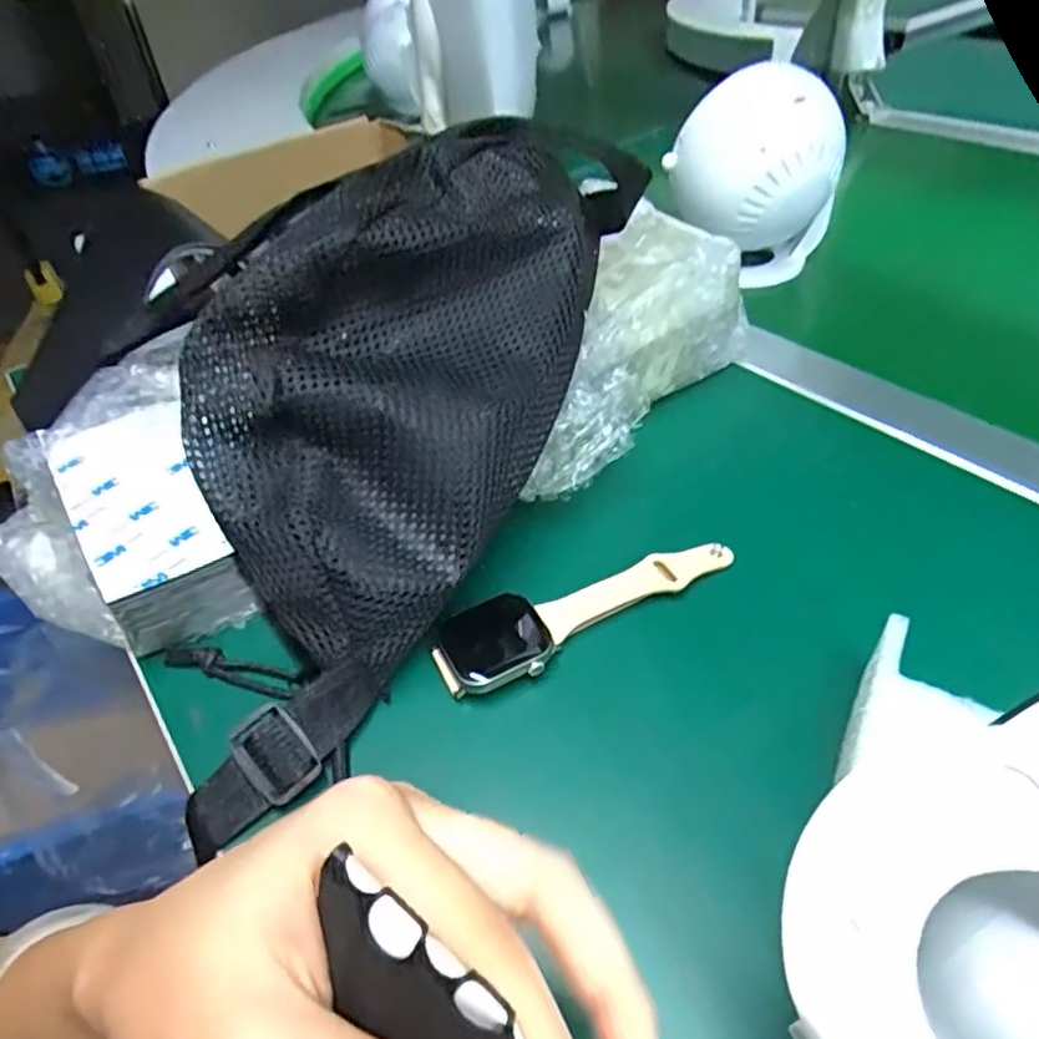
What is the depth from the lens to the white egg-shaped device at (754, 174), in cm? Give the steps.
Opposite edges: (754, 63), (754, 288)
Actual size across the view ≈ 14.9 cm
Size in the image = 288 − 63 = 225 px
Focal length ≈ 700 px
Distance = focal length × actual size ÷ size in the image = 700 × 14.9 ÷ 225 = 46.4 cm
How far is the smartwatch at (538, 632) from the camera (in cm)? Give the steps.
Opposite edges: (435, 665), (733, 557)
Actual size across the view ≈ 13.0 cm
Size in the image = √((733 − 435)² + (665 − 557)²) = 317 px
Distance = focal length × actual size ÷ size in the image = 700 × 13.0 ÷ 317 = 28.7 cm
